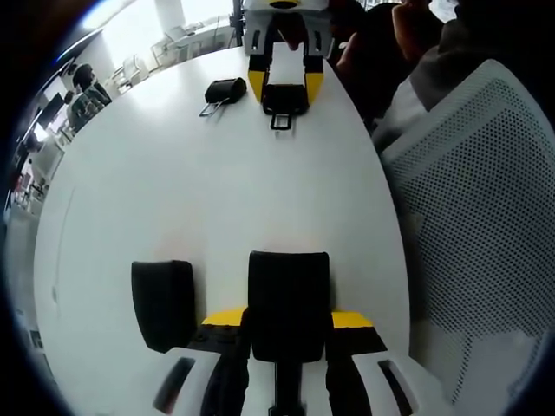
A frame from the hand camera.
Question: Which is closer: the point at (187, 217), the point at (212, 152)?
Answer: point at (187, 217)

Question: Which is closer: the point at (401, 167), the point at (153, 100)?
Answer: point at (401, 167)

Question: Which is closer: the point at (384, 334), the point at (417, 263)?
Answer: point at (384, 334)

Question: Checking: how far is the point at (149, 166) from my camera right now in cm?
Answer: 17.4

